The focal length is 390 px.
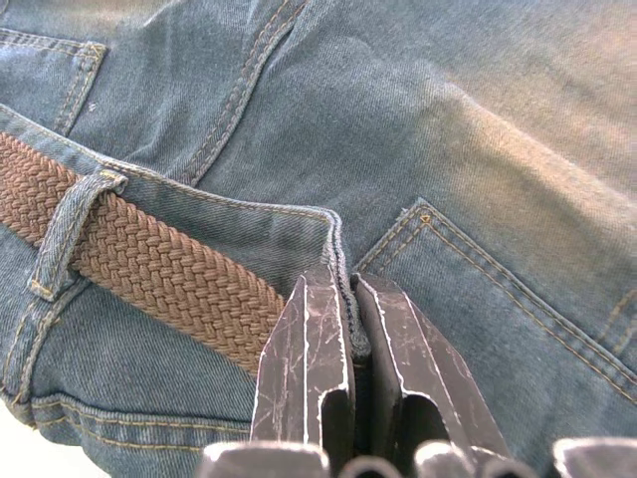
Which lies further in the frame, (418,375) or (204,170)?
(204,170)

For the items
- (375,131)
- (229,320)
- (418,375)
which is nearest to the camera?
(418,375)

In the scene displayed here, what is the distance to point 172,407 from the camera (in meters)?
0.114

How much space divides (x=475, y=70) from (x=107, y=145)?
0.477ft

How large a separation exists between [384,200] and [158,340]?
0.275 ft

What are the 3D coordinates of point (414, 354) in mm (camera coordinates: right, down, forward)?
(16, 19, 64)

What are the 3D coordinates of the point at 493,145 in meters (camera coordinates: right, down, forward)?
(0.059, -0.031, 0.132)

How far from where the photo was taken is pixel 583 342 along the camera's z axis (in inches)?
4.34

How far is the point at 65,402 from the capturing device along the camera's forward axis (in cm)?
11.2

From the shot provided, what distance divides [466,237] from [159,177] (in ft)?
0.332

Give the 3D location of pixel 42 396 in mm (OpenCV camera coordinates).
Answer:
(-81, 46, 112)

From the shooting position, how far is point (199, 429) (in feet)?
0.362

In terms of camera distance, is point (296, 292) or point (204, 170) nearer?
point (296, 292)

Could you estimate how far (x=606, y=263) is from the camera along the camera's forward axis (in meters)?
0.115

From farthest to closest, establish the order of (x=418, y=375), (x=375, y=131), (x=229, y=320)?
(x=375, y=131)
(x=229, y=320)
(x=418, y=375)

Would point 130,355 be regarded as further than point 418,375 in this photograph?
Yes

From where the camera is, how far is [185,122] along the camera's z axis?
5.85 inches

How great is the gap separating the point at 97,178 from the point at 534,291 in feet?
0.444

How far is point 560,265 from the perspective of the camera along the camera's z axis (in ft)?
0.386

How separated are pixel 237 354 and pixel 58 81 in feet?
0.500

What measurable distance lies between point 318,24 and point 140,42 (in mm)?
81

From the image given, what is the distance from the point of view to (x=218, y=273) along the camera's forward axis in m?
0.107

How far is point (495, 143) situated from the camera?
0.435 ft
